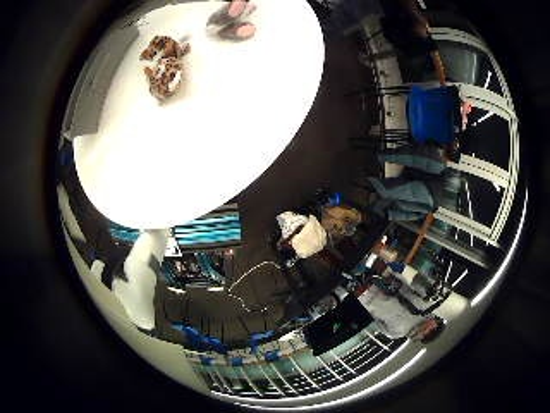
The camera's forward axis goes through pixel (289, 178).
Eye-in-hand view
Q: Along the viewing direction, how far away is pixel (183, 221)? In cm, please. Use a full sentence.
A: The estimated depth of pixel (183, 221) from the camera is 26.0 cm.
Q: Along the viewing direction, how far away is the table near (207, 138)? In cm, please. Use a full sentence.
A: The estimated depth of the table near (207, 138) from the camera is 25.0 cm.
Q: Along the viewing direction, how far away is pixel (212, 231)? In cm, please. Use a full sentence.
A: The estimated depth of pixel (212, 231) from the camera is 36.5 cm.
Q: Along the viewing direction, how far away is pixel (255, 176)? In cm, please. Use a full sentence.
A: The estimated depth of pixel (255, 176) from the camera is 32.7 cm.
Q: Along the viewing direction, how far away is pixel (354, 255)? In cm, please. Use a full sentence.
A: The estimated depth of pixel (354, 255) from the camera is 68.9 cm.
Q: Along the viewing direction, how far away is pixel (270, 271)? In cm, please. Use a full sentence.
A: The estimated depth of pixel (270, 271) from the camera is 150.8 cm.
